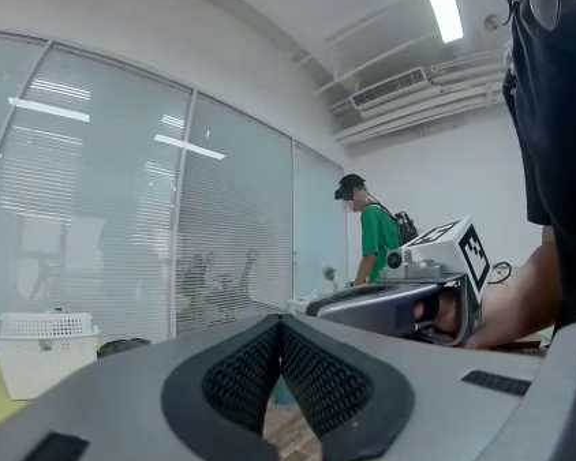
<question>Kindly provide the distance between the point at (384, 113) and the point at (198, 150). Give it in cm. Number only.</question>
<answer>213.4</answer>
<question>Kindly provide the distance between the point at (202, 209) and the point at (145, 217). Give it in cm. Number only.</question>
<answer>36.7</answer>
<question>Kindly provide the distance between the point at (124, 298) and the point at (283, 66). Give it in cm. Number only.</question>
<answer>268.4</answer>
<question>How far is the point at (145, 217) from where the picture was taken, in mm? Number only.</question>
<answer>1036</answer>
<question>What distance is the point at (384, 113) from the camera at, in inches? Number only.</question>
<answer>83.4</answer>
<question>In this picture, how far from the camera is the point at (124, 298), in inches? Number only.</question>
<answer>36.6</answer>
